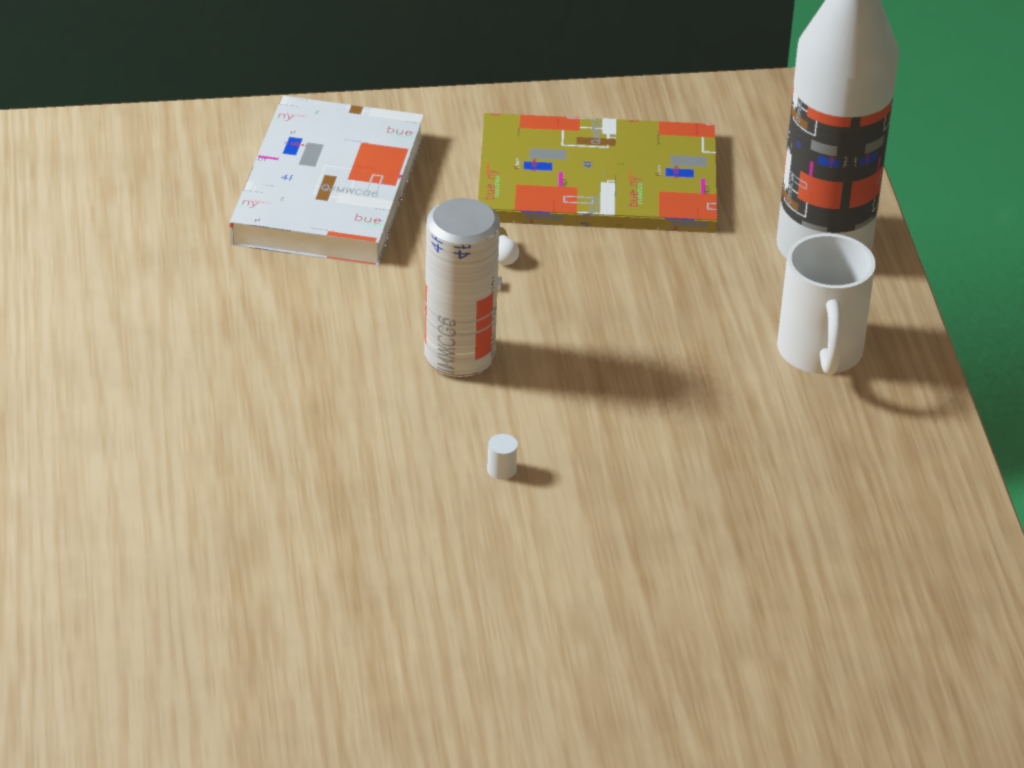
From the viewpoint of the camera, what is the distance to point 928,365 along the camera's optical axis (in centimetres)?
235.8

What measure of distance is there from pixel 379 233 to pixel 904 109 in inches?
64.24

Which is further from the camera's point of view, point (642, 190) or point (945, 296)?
point (945, 296)

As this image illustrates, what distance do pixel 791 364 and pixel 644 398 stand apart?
0.121 meters

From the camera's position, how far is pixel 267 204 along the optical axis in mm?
2445

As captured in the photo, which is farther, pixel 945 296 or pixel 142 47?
pixel 945 296

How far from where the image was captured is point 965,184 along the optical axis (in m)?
3.807

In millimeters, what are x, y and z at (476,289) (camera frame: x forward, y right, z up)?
(2273, -26, 69)

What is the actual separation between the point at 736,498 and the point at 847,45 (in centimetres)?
35.2

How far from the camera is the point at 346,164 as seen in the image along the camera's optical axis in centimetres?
248.8

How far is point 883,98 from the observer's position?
234.4 cm

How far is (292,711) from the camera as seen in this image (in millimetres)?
2066

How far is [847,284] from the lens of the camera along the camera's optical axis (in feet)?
7.532

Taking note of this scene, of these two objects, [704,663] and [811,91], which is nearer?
[704,663]

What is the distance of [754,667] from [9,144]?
0.809 meters

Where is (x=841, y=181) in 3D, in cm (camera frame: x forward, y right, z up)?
(238.1, 25.2, 15.5)

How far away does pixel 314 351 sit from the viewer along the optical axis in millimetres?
2347
